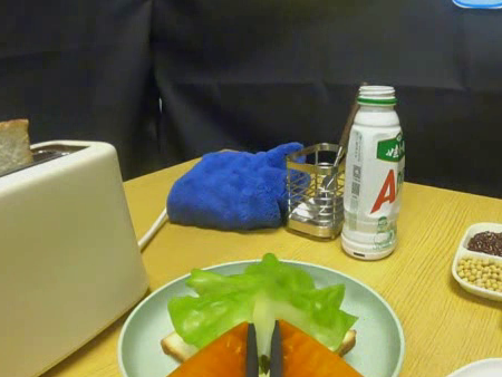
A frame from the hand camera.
Would a hand coming straight in from the right edge of the frame pass the cream toaster's horizontal position before reaching the blue mitt's? -> No.
Which way would a fan aimed from the white drink bottle at (374, 173) at the cream toaster push the air, left or right as seen by the camera? -> Left.
If you swept your eyes down from the top edge of the picture, which of the blue mitt or the cream toaster would you come to first? -> The blue mitt.
